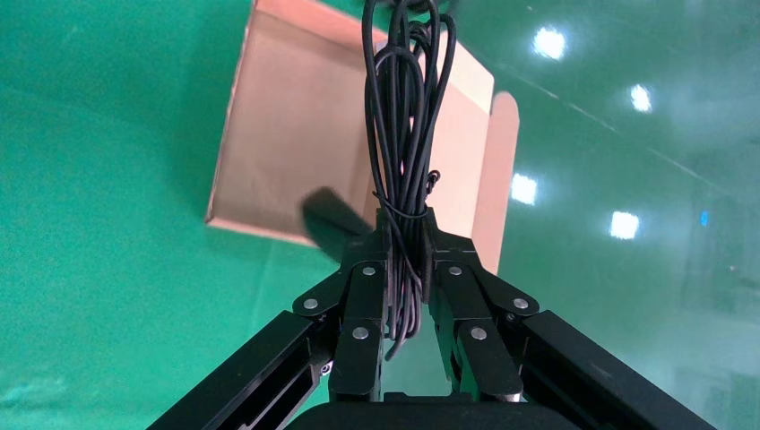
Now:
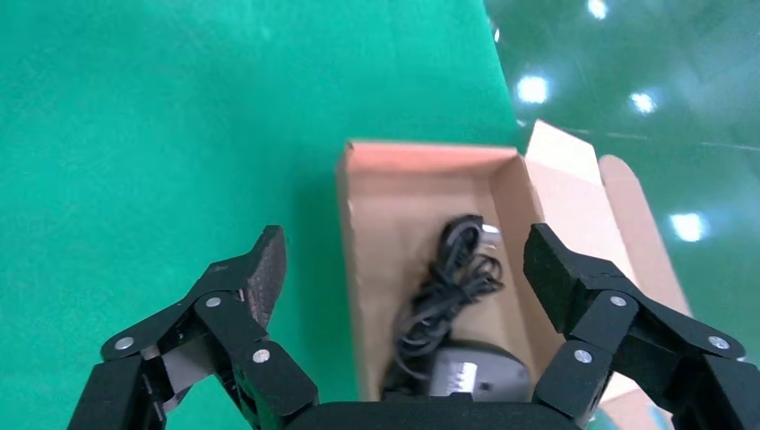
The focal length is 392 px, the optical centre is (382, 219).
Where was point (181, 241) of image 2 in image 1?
[104, 15]
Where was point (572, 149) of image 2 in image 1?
[476, 74]
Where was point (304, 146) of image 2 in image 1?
out of view
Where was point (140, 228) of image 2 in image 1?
out of view
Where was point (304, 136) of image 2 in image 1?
out of view
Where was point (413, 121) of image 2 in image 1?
out of view
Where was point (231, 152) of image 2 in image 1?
out of view
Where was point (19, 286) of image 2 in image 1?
out of view
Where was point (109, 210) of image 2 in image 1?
out of view
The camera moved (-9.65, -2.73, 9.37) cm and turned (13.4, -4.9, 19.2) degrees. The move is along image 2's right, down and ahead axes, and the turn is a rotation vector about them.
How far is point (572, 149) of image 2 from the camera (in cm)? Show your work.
Same point in image 1: (476, 74)
Lens distortion: small
With the camera's turn undone = (476, 74) rotated by (-13.4, 4.9, -19.2) degrees = (468, 142)
Parallax in x = 468 - 572 = -104 px
Pixels from centre = 468 - 382 = 86 px
Depth = (focal length · move right - pixels from centre · move ahead) / parallax = (392 · (-9.65) - 86 · 9.37) / (-104) = (-3782.8 - 805.82) / (-104) = -4588.62 / (-104) = 44.1 cm
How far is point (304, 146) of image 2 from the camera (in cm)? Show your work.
Same point in image 1: out of view, so can't triangulate
Estimated depth ≈ 35.9 cm
